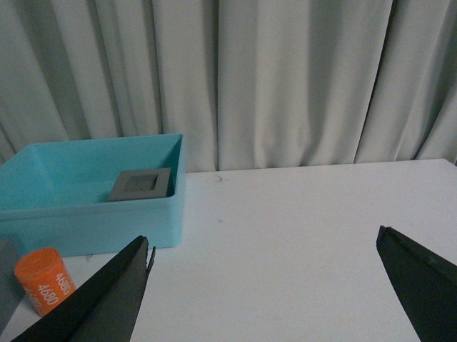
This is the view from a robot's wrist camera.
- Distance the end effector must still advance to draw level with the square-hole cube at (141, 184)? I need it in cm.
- 33 cm
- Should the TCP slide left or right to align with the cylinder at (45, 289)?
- Left
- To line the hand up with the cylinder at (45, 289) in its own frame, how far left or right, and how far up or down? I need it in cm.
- 22 cm left, then 21 cm down
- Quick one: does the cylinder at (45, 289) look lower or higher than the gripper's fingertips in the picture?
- Lower
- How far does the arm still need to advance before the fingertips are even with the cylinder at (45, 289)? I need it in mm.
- 142 mm
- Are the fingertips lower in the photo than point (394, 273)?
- No
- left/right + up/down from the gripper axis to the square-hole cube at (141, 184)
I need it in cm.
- 16 cm left, then 18 cm down
